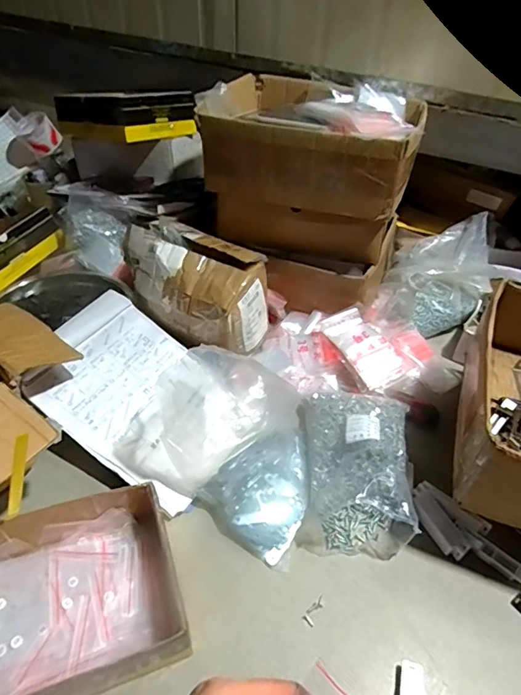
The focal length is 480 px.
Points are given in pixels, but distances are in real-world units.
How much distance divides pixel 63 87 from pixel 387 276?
0.944 metres

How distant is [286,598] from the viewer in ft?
1.768

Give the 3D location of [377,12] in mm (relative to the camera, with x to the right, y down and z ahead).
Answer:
(188, -540, 769)

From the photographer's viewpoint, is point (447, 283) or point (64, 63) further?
point (64, 63)

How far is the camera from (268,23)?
849 mm

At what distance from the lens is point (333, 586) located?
1.811ft

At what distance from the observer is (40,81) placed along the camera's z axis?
1.201 meters

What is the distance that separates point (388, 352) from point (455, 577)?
0.334 m

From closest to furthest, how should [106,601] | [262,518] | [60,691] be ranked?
1. [60,691]
2. [106,601]
3. [262,518]

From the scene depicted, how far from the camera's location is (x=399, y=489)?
1.971 ft

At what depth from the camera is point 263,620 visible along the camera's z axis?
0.522 m

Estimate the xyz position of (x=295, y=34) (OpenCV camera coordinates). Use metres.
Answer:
(0.062, -0.552, 0.840)

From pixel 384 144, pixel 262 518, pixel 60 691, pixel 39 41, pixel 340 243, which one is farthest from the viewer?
pixel 39 41

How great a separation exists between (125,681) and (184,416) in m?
0.307

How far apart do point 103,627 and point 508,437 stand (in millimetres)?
506

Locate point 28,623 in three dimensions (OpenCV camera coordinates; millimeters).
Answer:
(-236, 281, 484)

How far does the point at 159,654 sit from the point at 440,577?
32.8 centimetres

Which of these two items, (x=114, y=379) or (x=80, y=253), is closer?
(x=114, y=379)

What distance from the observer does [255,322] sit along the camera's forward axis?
77.0 cm

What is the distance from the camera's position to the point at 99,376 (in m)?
0.684

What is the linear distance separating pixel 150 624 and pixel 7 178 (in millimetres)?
1082

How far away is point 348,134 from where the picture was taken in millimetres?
652

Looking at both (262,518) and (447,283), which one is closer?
(262,518)
